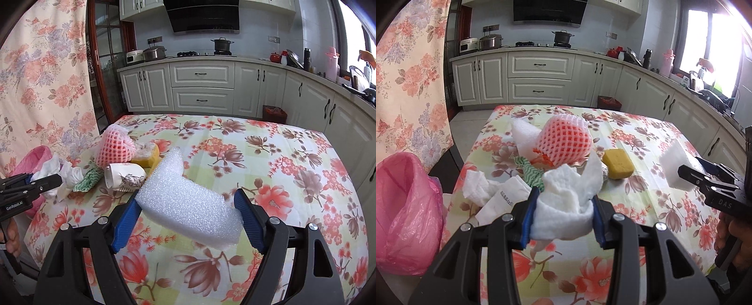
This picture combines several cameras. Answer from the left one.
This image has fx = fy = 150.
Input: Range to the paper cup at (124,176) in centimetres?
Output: 22.6 cm
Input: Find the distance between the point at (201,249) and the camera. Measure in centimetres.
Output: 16.7 cm
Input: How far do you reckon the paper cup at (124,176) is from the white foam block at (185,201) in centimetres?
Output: 16.6 cm
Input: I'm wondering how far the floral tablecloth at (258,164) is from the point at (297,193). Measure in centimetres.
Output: 10.6 cm
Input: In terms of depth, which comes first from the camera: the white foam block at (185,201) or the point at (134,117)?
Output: the white foam block at (185,201)
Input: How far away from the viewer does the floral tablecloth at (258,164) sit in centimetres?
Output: 28.2 cm
